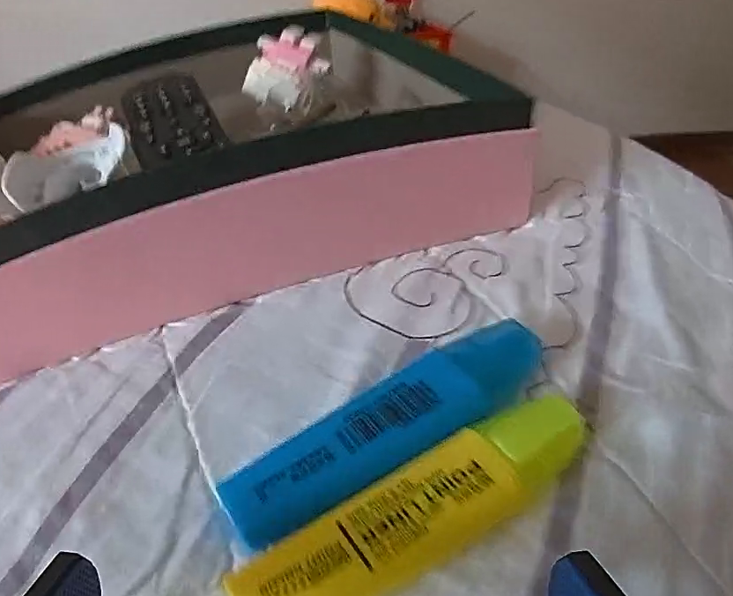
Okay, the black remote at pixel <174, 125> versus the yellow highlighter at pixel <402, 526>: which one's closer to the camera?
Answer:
The yellow highlighter
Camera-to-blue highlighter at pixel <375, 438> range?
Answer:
133 millimetres
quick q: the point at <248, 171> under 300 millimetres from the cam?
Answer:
Yes
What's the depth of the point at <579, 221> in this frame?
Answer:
229 millimetres
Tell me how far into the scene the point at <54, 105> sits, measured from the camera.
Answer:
309 millimetres
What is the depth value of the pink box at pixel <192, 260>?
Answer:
177 millimetres
